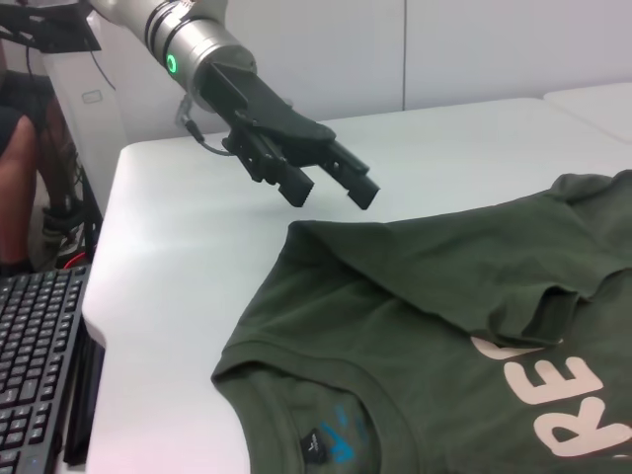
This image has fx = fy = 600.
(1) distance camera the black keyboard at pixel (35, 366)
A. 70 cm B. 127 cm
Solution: A
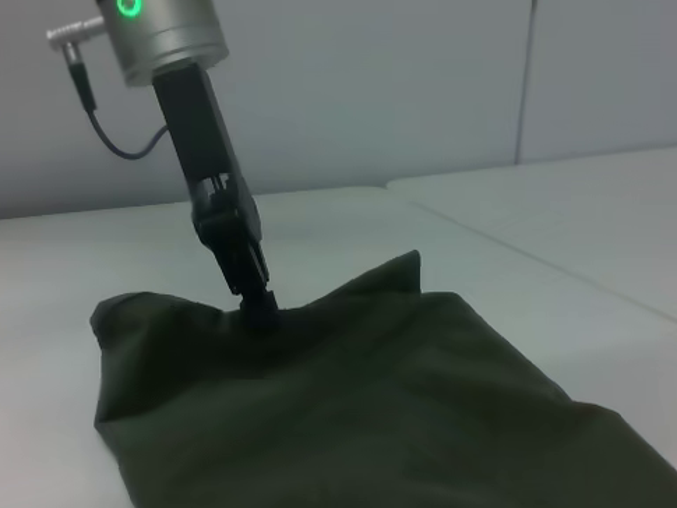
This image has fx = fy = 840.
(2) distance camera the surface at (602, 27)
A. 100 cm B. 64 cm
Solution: A
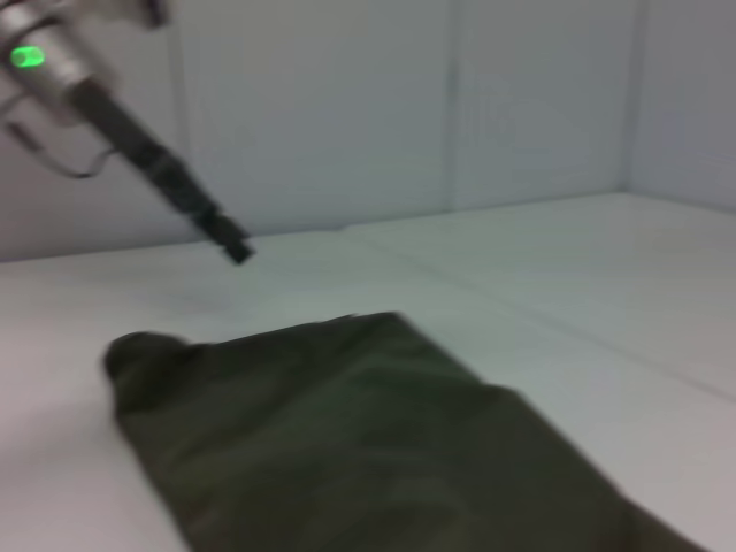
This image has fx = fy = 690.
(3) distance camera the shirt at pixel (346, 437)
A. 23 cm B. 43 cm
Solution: B
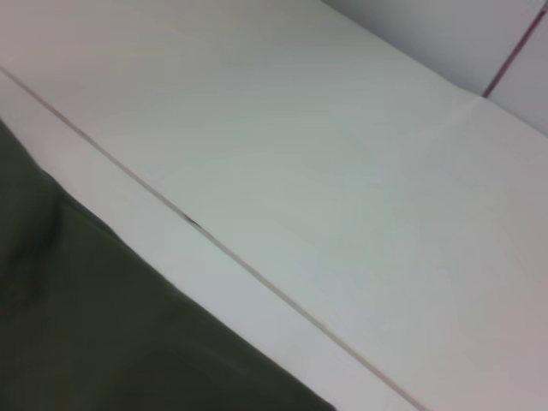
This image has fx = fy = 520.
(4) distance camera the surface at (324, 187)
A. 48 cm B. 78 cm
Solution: A
